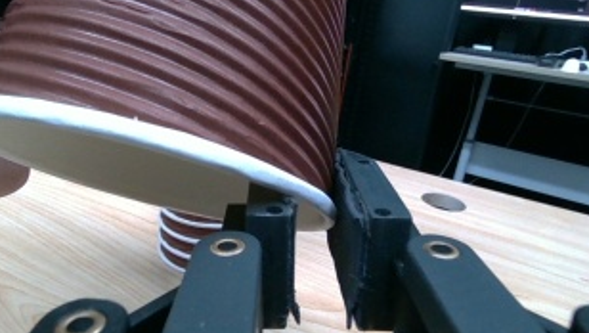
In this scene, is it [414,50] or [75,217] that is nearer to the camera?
[75,217]

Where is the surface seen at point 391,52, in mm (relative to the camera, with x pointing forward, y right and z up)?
(1796, 410, 486)

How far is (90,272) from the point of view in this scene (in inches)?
11.55

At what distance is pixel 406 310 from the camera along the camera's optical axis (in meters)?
0.08

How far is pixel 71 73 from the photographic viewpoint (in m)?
0.07

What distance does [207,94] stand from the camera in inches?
3.05

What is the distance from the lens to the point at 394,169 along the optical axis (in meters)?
0.58

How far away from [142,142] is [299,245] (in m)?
0.30

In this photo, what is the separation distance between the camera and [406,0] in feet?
5.64

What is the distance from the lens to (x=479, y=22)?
1.77 m

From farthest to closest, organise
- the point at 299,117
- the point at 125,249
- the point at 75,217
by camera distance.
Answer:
the point at 75,217 → the point at 125,249 → the point at 299,117

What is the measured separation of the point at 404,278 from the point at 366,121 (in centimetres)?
193.5

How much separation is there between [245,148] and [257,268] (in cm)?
2.5

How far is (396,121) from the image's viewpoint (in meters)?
1.80

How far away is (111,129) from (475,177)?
6.536ft

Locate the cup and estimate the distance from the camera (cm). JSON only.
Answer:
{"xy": [178, 46], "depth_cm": 7.6}

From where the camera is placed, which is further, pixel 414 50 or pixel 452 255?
pixel 414 50

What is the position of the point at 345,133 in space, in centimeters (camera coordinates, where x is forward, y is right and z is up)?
(209.5, 25.0, 16.7)
